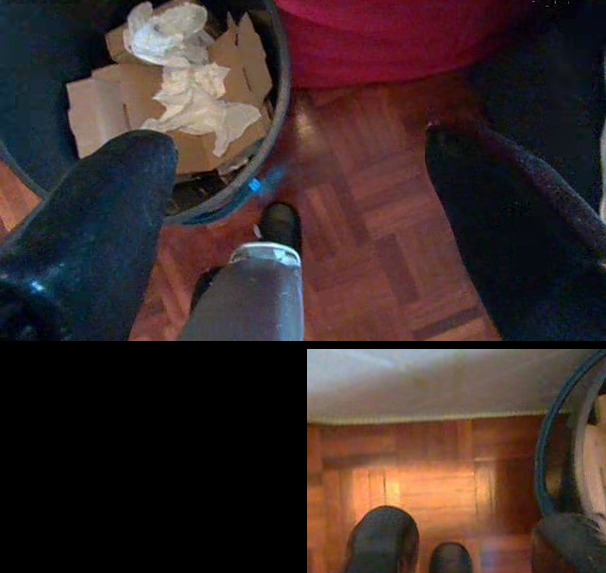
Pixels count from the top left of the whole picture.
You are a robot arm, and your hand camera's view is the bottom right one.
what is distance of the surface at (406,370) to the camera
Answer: 44.5cm.
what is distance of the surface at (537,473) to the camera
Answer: 44.8cm.
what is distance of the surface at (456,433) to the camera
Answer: 63.8cm.
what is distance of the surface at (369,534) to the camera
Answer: 8.4cm.
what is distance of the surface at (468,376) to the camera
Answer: 47.5cm.
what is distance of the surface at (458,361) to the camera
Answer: 43.2cm.
